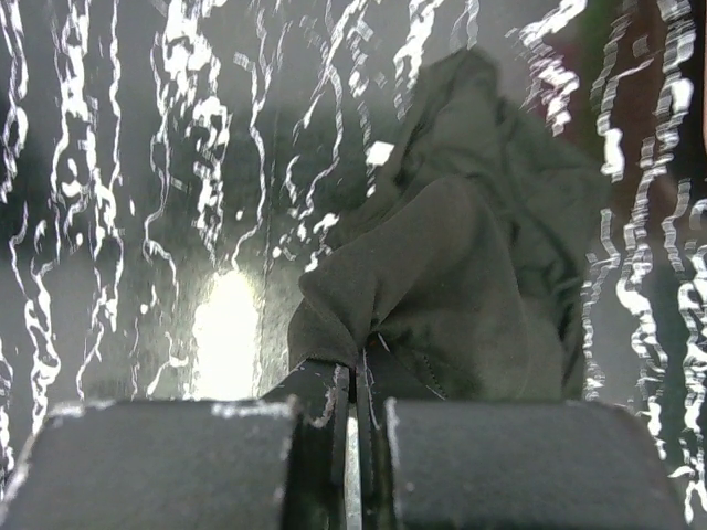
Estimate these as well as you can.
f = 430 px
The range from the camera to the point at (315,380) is 9.0 centimetres.
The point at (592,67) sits 38.3 centimetres from the camera.
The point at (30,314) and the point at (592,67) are 56.9 centimetres apart.
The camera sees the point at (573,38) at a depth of 38.3 centimetres.
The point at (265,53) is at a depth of 39.5 centimetres.
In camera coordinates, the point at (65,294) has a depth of 40.6 centimetres.
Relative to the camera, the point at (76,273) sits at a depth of 40.5 centimetres.
